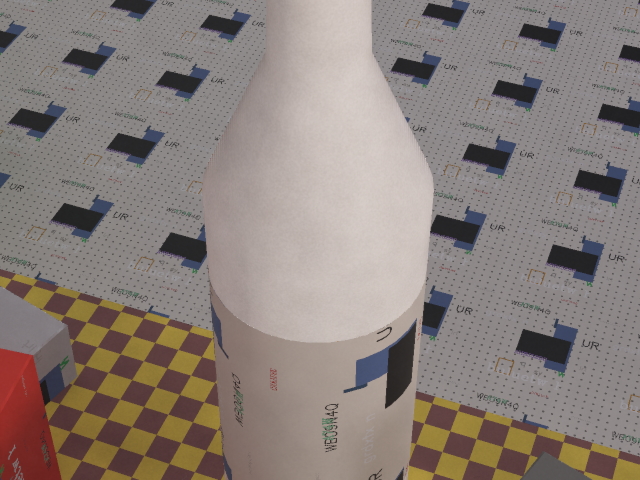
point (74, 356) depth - 61 centimetres.
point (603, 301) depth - 192 centimetres.
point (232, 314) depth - 43 centimetres.
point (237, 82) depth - 230 centimetres.
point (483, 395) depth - 179 centimetres.
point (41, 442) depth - 52 centimetres.
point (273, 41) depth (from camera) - 37 centimetres.
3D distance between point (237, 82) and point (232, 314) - 190 centimetres.
